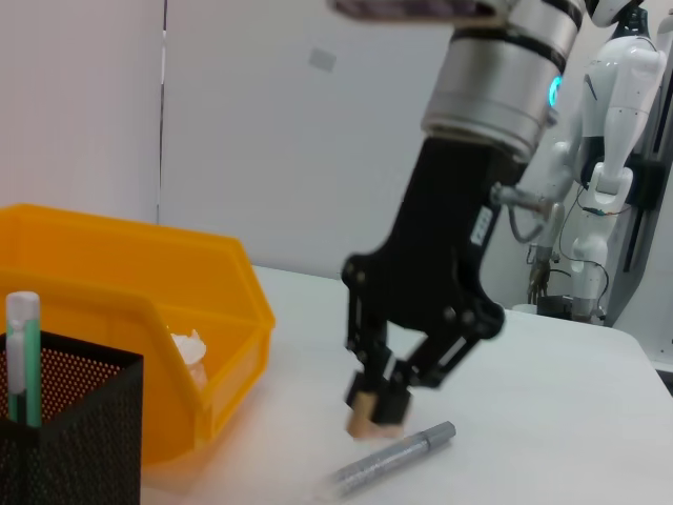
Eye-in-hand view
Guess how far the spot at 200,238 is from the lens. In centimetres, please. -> 47.8
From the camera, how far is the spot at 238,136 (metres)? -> 0.804
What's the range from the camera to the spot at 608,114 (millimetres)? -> 1740
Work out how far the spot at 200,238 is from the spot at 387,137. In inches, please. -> 14.2
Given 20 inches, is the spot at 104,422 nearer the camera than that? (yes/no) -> Yes
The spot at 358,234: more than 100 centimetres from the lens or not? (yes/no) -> No
